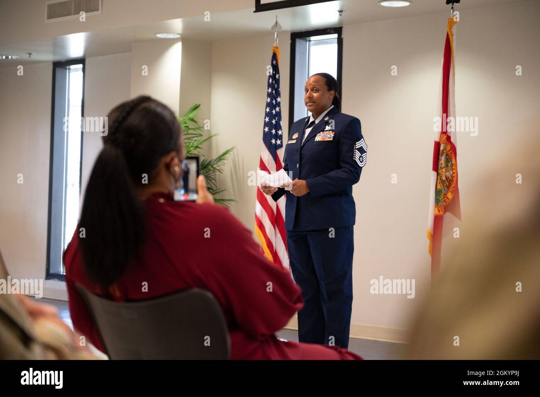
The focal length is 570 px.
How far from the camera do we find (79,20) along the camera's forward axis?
5668 mm

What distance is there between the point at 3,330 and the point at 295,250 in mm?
3155

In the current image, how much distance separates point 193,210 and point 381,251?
12.2 ft

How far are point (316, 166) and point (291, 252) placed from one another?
1.76 ft

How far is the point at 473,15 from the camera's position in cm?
434

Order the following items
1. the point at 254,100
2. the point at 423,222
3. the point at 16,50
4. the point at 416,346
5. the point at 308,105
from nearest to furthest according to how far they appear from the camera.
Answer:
the point at 416,346 < the point at 308,105 < the point at 423,222 < the point at 254,100 < the point at 16,50

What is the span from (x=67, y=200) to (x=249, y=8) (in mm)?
3668

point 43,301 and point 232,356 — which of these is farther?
point 43,301

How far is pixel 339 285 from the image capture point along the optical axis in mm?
3279

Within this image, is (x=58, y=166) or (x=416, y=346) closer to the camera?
(x=416, y=346)

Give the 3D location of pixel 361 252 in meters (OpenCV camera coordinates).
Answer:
(0.78, 0.46, 4.88)

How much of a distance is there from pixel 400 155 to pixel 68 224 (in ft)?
14.1

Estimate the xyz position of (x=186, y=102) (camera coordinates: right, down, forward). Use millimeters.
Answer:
(-807, -919, 5535)

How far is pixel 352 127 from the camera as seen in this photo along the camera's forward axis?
11.0 feet

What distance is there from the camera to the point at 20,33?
614cm

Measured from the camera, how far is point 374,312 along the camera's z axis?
15.8ft

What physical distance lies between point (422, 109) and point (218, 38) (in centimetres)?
217

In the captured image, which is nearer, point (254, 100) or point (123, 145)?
point (123, 145)

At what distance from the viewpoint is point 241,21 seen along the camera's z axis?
16.3 ft

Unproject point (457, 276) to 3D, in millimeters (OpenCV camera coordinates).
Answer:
(72, 30, 221)

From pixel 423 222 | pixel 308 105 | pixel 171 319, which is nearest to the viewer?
pixel 171 319

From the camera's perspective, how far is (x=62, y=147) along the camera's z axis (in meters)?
7.03

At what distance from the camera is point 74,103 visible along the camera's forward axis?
697 cm
